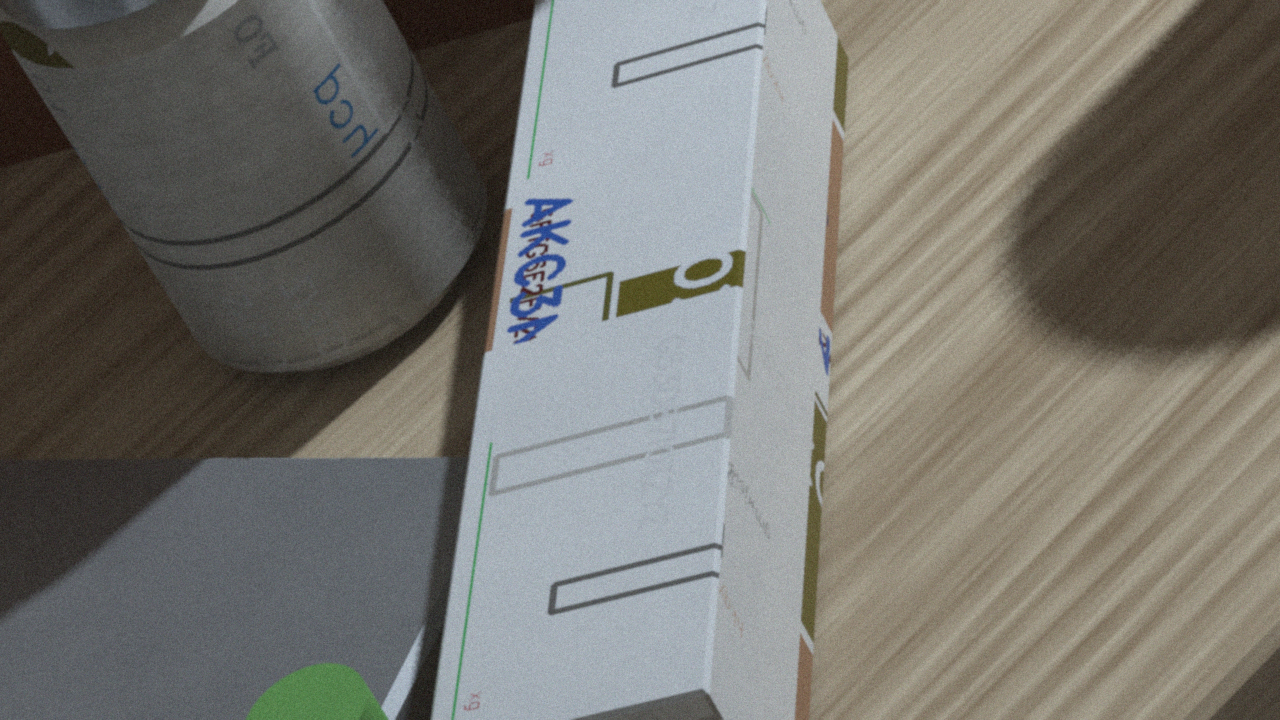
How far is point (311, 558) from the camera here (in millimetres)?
758

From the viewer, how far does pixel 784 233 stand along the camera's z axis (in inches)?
29.58

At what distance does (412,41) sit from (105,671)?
0.567ft

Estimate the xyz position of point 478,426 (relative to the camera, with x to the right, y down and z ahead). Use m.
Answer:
(-0.026, 0.011, 0.721)

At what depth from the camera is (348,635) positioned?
73.9 cm

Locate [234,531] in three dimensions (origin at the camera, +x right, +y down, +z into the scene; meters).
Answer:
(-0.070, 0.030, 0.772)

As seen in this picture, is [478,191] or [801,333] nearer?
[801,333]

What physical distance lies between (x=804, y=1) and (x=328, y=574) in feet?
0.45

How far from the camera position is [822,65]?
0.80m

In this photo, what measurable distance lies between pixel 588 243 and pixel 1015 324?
0.239ft

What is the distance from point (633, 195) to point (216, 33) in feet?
0.26

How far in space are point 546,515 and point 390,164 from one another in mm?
115

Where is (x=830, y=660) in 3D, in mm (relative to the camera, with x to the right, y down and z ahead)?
(30, 48, 707)

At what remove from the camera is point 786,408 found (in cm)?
72.7

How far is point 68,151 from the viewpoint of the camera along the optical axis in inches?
35.58

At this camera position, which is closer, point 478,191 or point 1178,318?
point 1178,318

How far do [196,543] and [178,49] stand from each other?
0.09 meters

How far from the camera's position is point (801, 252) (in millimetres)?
758

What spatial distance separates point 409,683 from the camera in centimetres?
72.7

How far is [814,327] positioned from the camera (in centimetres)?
75.4
